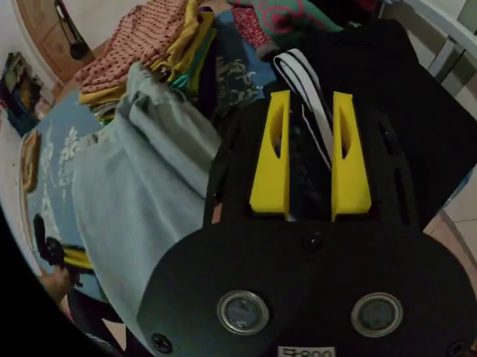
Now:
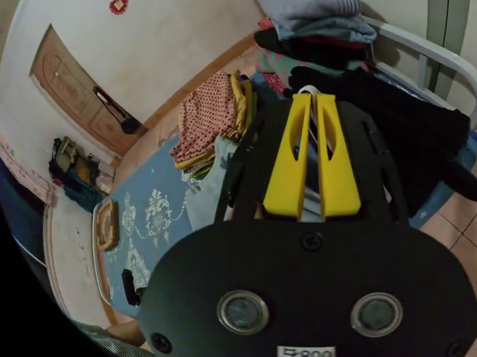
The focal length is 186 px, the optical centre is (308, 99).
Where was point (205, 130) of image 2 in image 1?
[128, 55]
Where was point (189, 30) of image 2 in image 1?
out of view
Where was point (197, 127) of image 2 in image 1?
[122, 50]
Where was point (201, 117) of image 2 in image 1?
[132, 38]
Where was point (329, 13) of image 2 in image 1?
out of view
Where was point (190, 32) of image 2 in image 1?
out of view
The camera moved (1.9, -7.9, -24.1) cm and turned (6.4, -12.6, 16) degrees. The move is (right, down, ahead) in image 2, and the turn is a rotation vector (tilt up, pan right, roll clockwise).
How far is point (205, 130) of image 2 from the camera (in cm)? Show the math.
Match in image 1: (128, 55)
Lens distortion: too large to triangulate
Depth by eye ≈ 70.0 cm
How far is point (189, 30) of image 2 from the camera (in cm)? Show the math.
Match in image 1: out of view, so can't triangulate
Depth by eye ≈ 228.5 cm
